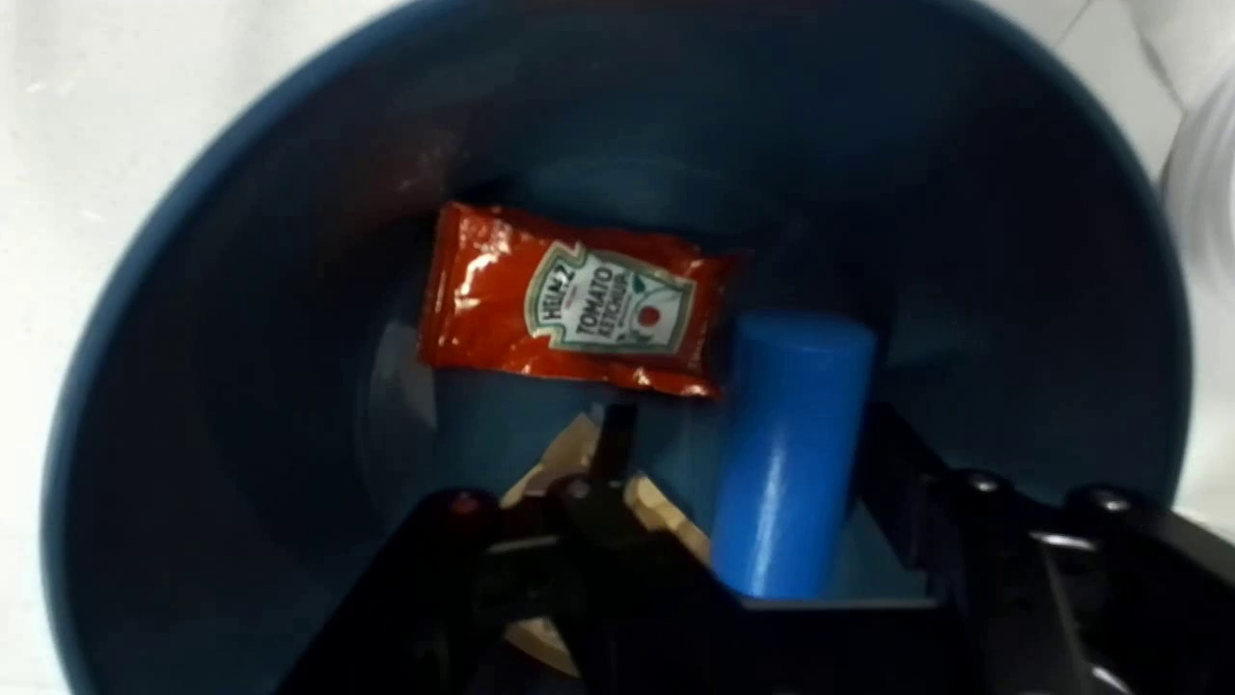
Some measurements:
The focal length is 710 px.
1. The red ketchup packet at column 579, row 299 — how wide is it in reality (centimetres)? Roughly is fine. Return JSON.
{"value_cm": 3}
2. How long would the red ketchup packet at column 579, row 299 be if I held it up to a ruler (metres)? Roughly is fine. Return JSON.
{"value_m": 0.06}
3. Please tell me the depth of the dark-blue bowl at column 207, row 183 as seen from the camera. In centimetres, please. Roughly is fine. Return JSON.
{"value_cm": 8}
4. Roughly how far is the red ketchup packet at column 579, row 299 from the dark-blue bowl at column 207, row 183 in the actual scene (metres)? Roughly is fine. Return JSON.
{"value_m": 0.08}
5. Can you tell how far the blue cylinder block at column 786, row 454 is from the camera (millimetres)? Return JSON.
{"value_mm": 149}
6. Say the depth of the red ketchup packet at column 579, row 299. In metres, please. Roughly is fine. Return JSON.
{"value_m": 0.14}
